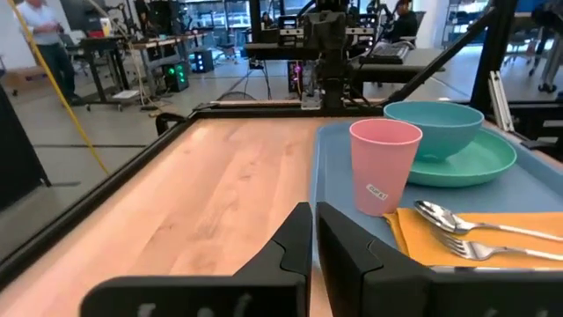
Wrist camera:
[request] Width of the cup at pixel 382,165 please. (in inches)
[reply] about 2.6 in
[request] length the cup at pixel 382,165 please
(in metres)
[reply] about 0.120 m
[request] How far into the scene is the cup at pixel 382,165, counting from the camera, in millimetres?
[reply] about 325 mm
